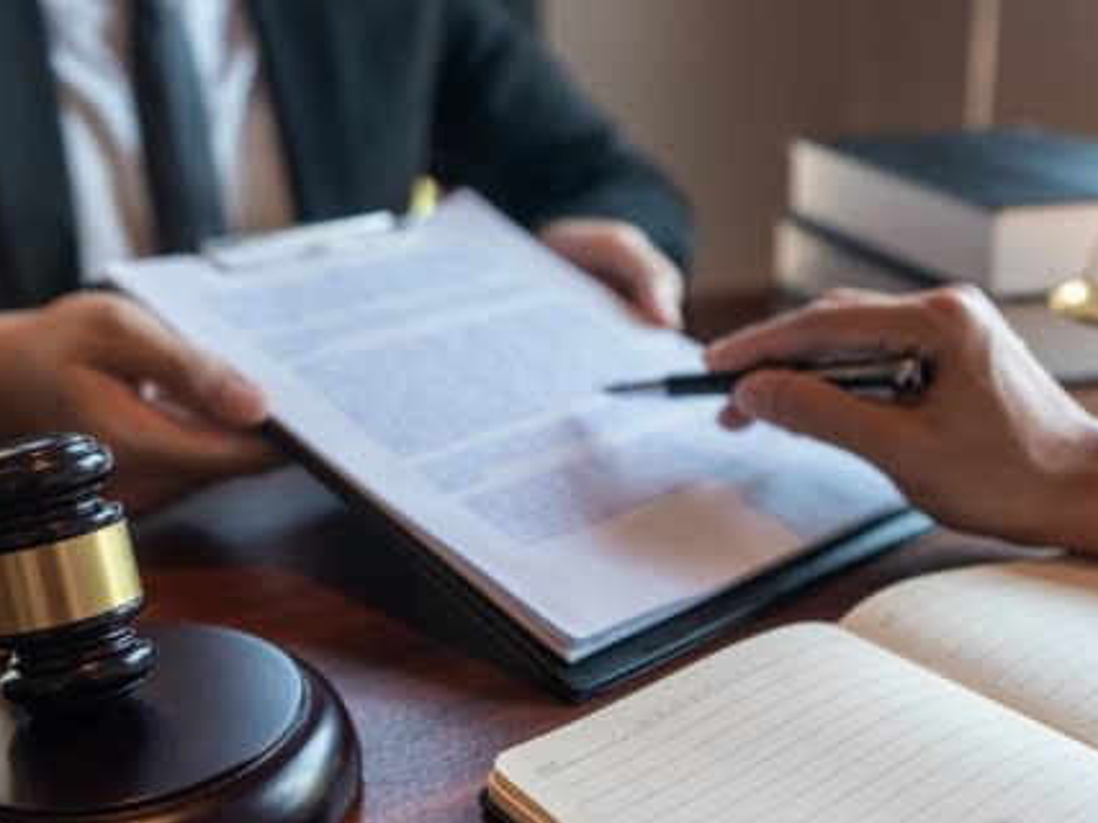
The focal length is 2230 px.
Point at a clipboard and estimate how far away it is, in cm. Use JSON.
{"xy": [469, 585], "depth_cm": 76.0}
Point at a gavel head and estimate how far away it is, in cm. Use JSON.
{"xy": [55, 572], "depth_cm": 64.5}
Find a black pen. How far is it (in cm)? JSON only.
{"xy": [826, 371], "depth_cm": 83.2}
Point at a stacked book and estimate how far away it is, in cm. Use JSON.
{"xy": [1032, 232], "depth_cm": 101.2}
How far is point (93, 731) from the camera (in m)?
0.655
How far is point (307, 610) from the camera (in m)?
0.804
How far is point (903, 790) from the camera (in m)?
0.643
